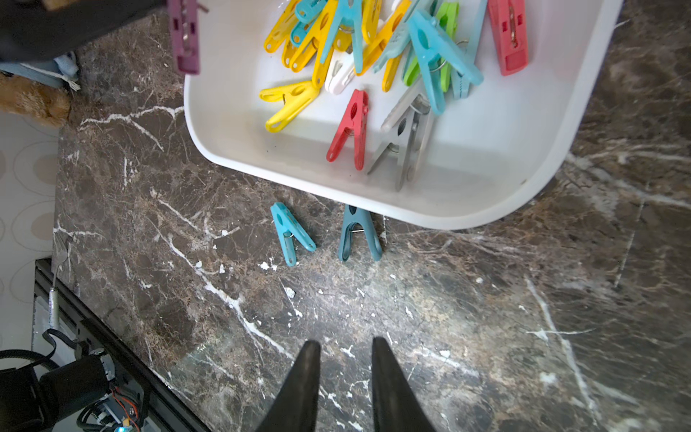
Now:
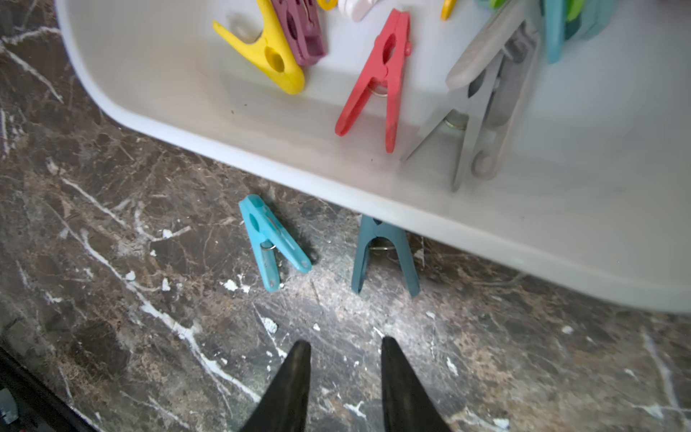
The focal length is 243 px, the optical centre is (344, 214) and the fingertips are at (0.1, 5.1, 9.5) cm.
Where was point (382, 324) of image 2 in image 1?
[362, 285]
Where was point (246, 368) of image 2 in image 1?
[274, 327]
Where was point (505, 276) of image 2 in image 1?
[436, 246]
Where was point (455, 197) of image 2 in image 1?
[399, 194]
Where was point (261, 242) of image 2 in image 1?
[284, 232]
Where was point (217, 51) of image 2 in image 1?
[257, 113]
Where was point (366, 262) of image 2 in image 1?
[348, 241]
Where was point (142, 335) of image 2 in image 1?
[204, 307]
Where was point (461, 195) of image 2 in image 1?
[403, 192]
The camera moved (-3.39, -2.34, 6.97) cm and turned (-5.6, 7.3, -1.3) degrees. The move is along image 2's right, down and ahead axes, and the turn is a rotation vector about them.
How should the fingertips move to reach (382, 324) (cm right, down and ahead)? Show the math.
In image 1: (362, 285)
Lens distortion: small
Corrected for the turn = (362, 285) rotated by (5.6, -7.3, 1.3) degrees = (330, 260)
Disparity in y = 260 - 324 = -64 px
Pixels from centre = 260 - 214 = 46 px
Depth = (focal length · move down - pixels from centre · move ahead) / disparity = (243 · (-2.34) - 46 · 6.97) / (-64) = (-568.62 - 320.62) / (-64) = -889.24 / (-64) = 13.9 cm
Right of the camera ≈ 2.2 cm
Down from the camera ≈ 5.9 cm
From the fingertips = (right, down, depth) - fingertips = (2.2, 5.9, 13.9) - (0.1, 5.1, 9.5) = (2.1, 0.8, 4.4) cm
Is that point where the fingertips would close? no
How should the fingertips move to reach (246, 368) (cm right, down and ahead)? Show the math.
In image 1: (274, 327)
Lens distortion: small
Corrected for the turn = (274, 327) rotated by (5.6, -7.3, 1.3) degrees = (240, 302)
Disparity in y = 302 - 368 = -66 px
Pixels from centre = 302 - 214 = 88 px
Depth = (focal length · move down - pixels from centre · move ahead) / disparity = (243 · (-2.34) - 88 · 6.97) / (-66) = (-568.62 - 613.36) / (-66) = -1181.98 / (-66) = 17.9 cm
Right of the camera ≈ -7.2 cm
Down from the camera ≈ 10.7 cm
From the fingertips = (right, down, depth) - fingertips = (-7.2, 10.7, 17.9) - (0.1, 5.1, 9.5) = (-7.3, 5.6, 8.4) cm
Is that point where the fingertips would close? no
